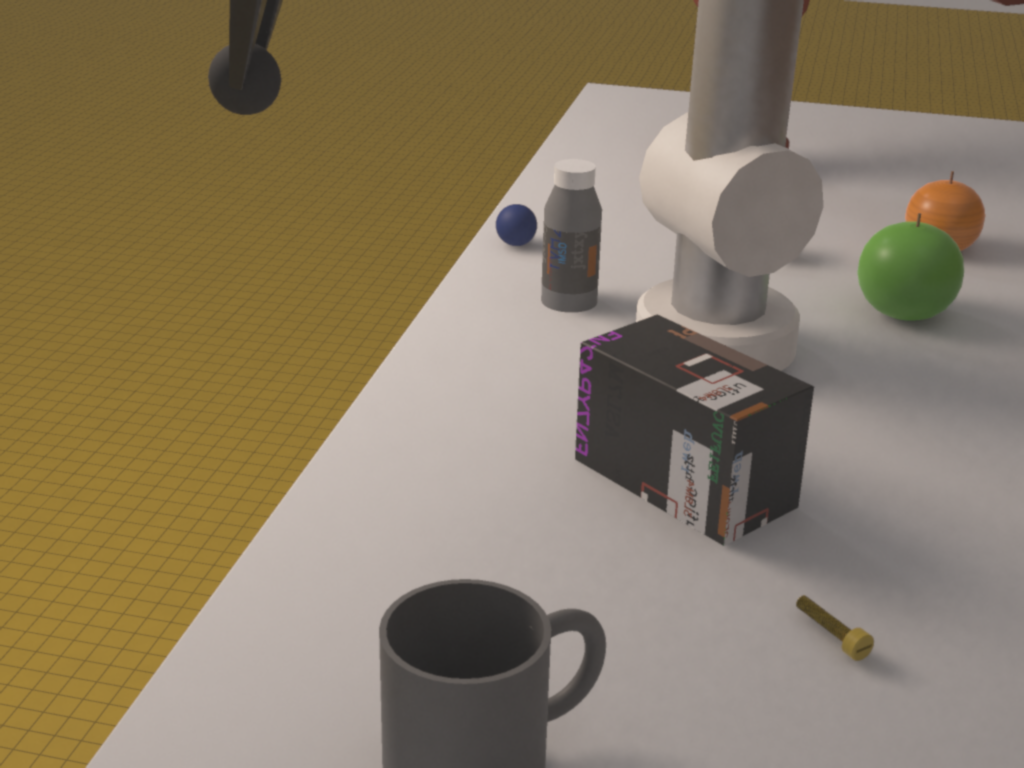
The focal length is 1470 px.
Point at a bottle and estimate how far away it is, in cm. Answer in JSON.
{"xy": [571, 239], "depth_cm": 107.3}
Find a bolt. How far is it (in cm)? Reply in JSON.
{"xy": [850, 639], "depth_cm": 73.0}
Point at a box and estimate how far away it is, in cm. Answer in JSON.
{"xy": [692, 426], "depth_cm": 81.4}
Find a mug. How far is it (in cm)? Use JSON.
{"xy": [474, 648], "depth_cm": 66.4}
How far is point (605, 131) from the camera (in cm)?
149.5
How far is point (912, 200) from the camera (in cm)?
121.0
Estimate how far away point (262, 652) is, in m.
0.73
